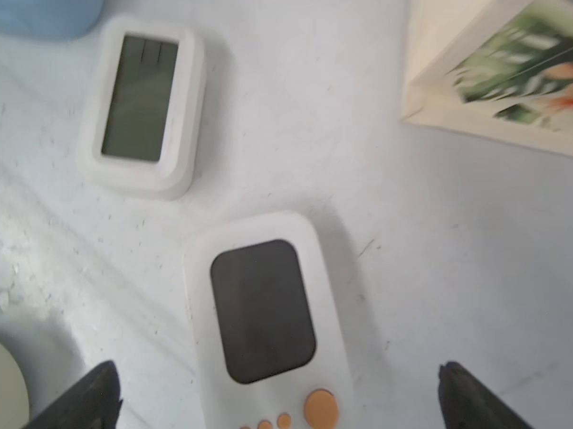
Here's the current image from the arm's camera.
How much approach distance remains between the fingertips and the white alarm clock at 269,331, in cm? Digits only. 4.3
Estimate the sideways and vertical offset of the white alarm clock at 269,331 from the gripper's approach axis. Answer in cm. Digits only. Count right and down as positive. -0.6, 2.9
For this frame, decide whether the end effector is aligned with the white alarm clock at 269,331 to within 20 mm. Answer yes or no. no
